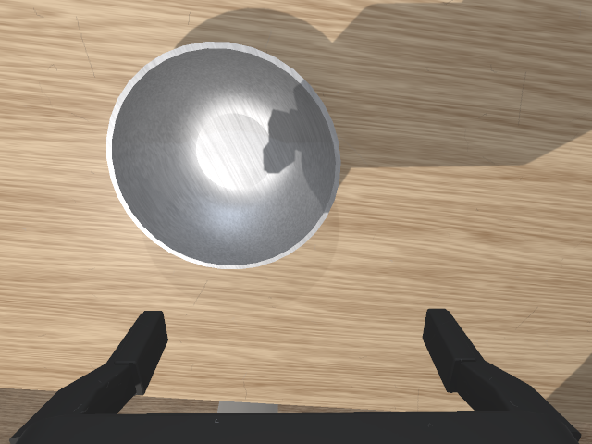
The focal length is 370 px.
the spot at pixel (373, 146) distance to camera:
252 mm
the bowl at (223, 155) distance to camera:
248 mm
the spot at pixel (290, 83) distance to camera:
203 mm
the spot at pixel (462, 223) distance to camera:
277 mm
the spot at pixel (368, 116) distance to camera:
243 mm
